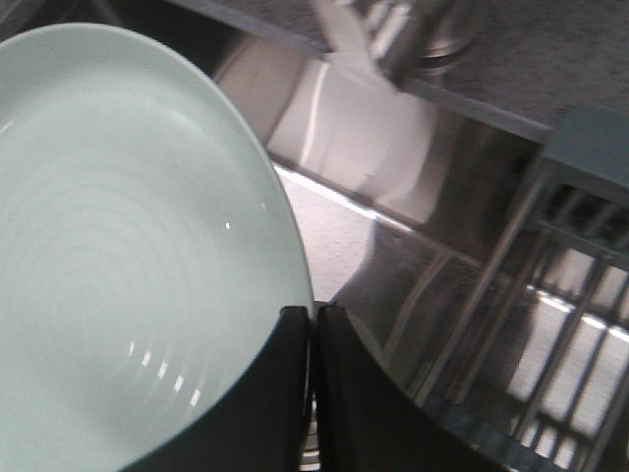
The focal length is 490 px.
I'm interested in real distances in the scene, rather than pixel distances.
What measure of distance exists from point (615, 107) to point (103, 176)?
252 millimetres

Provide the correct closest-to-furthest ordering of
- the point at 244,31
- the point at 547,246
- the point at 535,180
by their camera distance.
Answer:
1. the point at 535,180
2. the point at 547,246
3. the point at 244,31

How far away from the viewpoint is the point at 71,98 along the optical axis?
0.598ft

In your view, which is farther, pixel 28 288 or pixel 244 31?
pixel 244 31

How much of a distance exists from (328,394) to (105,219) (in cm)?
12.1

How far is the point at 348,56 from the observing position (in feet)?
0.772

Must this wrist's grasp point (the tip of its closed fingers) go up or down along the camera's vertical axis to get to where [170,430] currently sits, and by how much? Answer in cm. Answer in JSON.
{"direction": "down", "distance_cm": 3.4}

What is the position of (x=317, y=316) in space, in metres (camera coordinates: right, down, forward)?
(0.001, 0.021, 0.109)

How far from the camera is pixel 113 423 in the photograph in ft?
0.522

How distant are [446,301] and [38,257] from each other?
349 mm

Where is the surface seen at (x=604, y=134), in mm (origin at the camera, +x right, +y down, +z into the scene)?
(148, -46, 249)

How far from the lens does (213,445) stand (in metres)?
0.062

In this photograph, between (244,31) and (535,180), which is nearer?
(535,180)

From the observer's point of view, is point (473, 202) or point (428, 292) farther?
point (428, 292)

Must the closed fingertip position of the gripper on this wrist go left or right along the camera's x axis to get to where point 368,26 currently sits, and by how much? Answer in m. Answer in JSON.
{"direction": "right", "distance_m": 0.021}

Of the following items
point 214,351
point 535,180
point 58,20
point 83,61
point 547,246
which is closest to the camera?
point 214,351

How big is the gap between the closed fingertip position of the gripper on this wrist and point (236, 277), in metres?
0.043

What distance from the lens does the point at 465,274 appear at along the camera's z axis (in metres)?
0.445

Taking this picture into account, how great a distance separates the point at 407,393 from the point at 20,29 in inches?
17.20

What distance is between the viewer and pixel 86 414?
0.534 ft

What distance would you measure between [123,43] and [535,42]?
0.231 metres

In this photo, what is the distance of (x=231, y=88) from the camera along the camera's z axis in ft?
1.458

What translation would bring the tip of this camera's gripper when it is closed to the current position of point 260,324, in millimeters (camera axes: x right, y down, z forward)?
(-17, 1, 27)

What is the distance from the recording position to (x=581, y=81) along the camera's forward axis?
0.875 feet

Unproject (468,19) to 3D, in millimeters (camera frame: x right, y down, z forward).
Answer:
(84, -113, 268)

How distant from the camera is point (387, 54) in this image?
0.226 metres

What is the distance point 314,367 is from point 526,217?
0.207m
